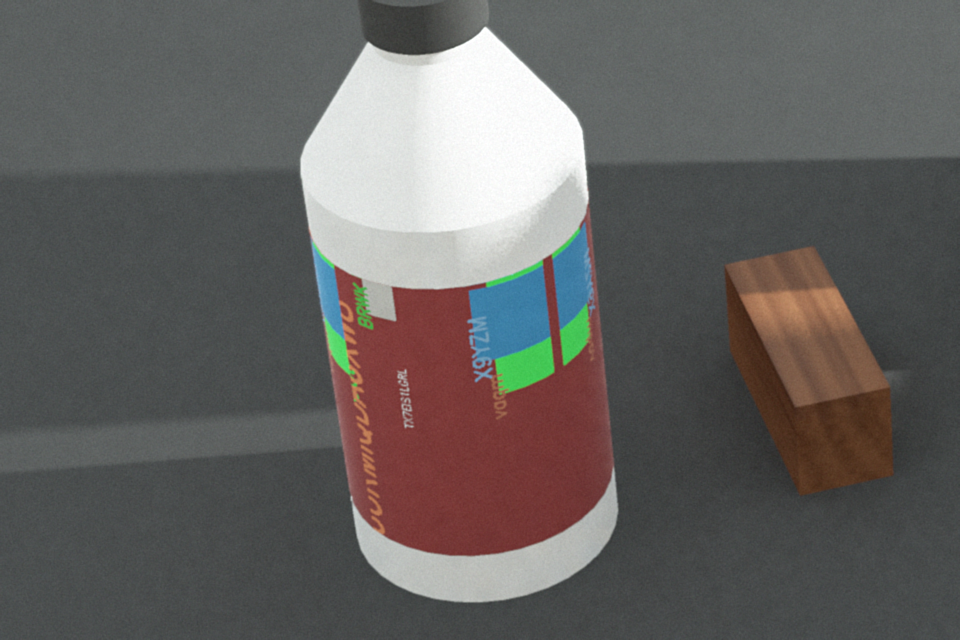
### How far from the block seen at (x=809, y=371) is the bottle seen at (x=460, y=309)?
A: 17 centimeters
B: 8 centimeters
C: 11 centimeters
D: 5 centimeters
C

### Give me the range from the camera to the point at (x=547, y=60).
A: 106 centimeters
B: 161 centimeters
A

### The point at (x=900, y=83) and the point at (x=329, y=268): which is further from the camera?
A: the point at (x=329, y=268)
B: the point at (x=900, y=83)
B

